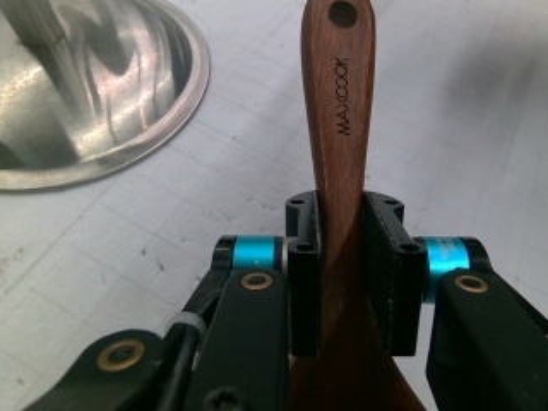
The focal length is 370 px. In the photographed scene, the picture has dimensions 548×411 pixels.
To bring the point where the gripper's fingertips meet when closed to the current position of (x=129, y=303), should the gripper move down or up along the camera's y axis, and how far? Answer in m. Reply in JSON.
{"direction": "down", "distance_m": 0.029}

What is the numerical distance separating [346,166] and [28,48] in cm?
18.3

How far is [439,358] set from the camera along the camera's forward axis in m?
0.07

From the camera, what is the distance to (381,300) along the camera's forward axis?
78mm

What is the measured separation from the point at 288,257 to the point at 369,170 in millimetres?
116

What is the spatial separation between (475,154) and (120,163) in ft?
0.57

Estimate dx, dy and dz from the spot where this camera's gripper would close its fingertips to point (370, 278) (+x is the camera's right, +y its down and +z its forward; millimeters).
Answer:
(3, 9, -28)

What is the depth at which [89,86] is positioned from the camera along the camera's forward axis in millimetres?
185

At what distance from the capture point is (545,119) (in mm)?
202

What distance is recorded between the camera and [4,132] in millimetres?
171

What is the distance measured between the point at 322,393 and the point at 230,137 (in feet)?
0.42

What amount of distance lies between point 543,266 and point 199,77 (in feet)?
0.62

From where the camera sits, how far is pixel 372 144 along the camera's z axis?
185 mm

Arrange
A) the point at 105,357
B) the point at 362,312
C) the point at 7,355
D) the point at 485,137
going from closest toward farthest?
1. the point at 105,357
2. the point at 362,312
3. the point at 7,355
4. the point at 485,137

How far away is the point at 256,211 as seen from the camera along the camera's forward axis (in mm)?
163

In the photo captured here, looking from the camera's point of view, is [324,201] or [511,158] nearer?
[324,201]

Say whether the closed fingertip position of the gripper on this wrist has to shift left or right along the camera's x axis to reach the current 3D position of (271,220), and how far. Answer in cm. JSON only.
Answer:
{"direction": "left", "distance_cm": 2.0}

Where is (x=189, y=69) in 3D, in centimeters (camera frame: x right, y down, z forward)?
(-4.4, -7.1, 19.8)

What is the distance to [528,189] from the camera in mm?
177

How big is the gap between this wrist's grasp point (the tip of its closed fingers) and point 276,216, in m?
0.05

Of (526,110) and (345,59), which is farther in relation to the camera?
(526,110)

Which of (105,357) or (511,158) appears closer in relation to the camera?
(105,357)

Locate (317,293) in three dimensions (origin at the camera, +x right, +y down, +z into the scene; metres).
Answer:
(0.009, 0.018, 0.074)

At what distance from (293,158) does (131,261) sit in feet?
0.28

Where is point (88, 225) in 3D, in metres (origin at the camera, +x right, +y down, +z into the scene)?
(-0.075, 0.008, 0.157)

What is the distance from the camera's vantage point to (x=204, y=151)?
0.18 m

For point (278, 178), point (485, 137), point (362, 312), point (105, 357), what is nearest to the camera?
point (105, 357)
